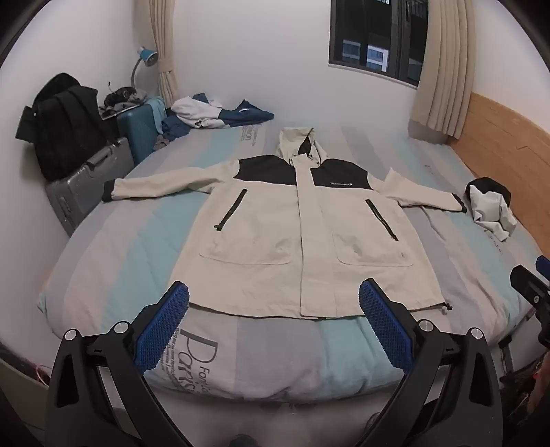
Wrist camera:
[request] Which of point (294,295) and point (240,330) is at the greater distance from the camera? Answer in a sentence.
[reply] The farther one is point (294,295).
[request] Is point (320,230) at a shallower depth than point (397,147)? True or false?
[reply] True.
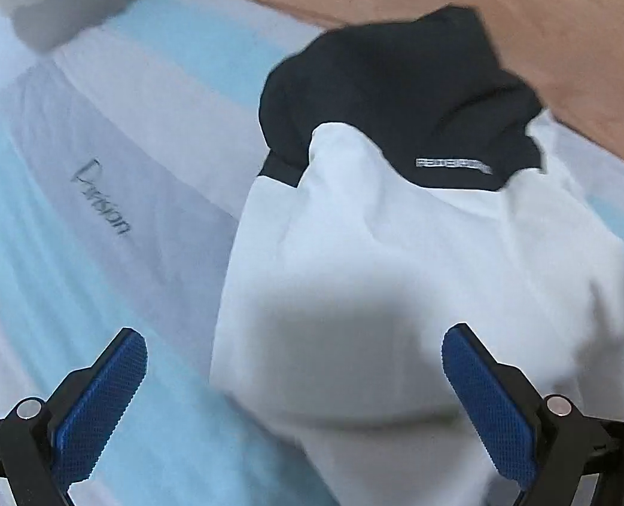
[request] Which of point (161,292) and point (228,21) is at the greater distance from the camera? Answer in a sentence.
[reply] The farther one is point (228,21).
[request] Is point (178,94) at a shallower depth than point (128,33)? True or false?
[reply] True.
